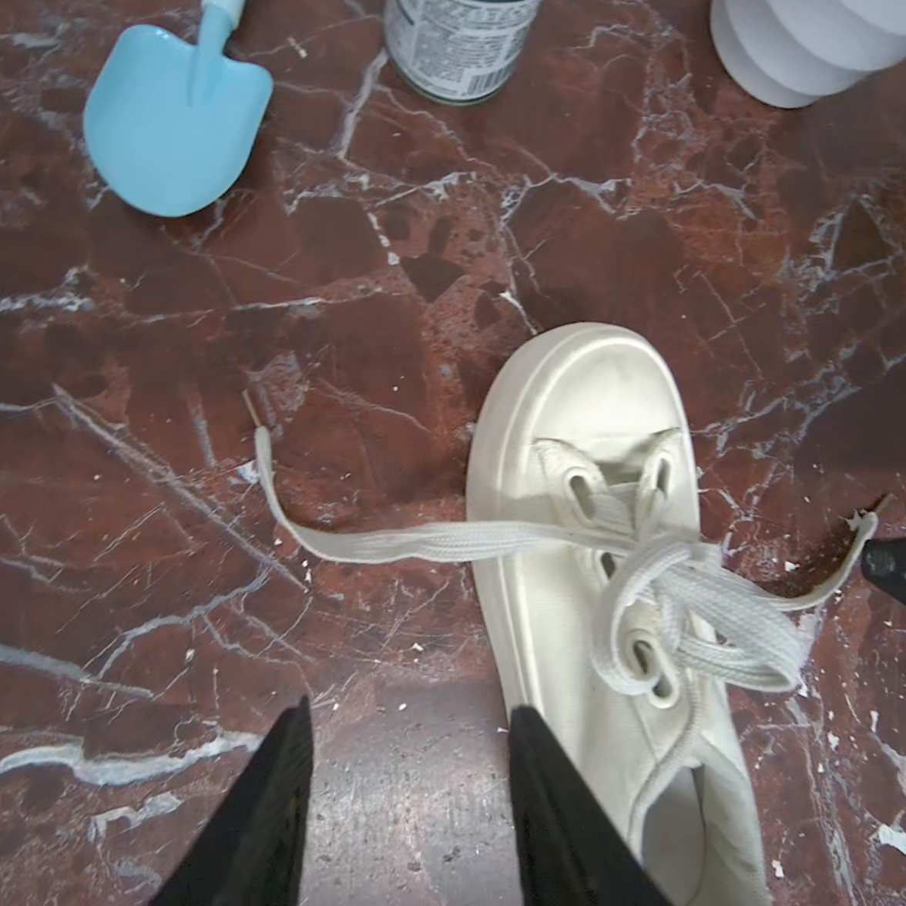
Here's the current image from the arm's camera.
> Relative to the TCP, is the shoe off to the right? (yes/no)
Yes.
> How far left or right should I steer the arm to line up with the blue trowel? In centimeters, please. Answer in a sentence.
The arm's lateral step to align the jaws with the blue trowel is 10.4 centimeters left.
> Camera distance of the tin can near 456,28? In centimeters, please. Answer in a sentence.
Relative to the camera, the tin can near 456,28 sits at a depth of 23.3 centimeters.
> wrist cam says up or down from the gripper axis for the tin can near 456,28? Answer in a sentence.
Seen from the hand camera, aiming at the tin can near 456,28 calls for a shift up.
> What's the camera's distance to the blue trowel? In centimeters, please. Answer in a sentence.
The distance between the lens and the blue trowel is 23.6 centimeters.
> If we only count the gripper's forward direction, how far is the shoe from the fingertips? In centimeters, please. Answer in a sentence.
The fingertips would draw even with the shoe after a forward move of 7.1 centimeters.
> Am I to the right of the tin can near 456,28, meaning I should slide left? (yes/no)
No.
